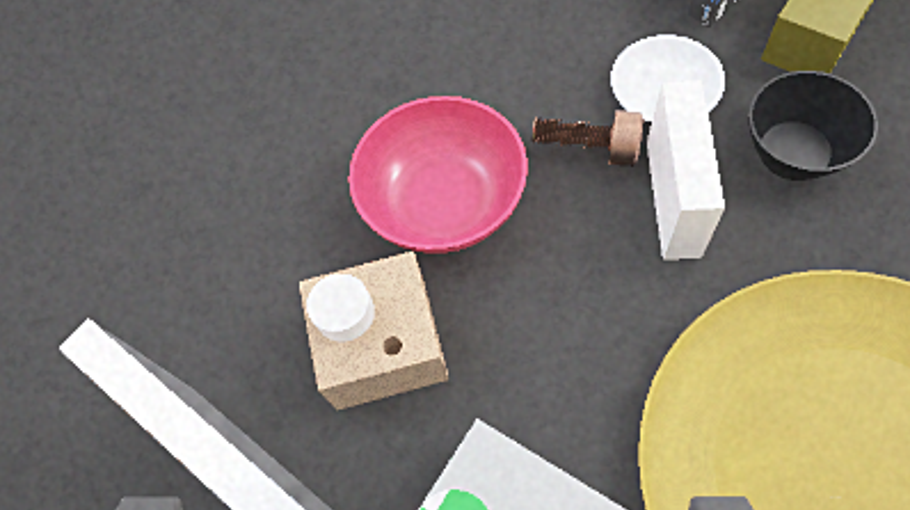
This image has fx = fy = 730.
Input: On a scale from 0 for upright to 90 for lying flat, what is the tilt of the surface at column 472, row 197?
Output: Around 89 degrees
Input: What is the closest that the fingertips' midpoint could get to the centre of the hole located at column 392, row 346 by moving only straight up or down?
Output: Around 15.1 cm
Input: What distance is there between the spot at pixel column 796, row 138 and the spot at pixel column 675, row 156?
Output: Around 13.3 cm
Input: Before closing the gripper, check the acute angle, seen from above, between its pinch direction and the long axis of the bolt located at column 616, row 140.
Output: Around 11 degrees
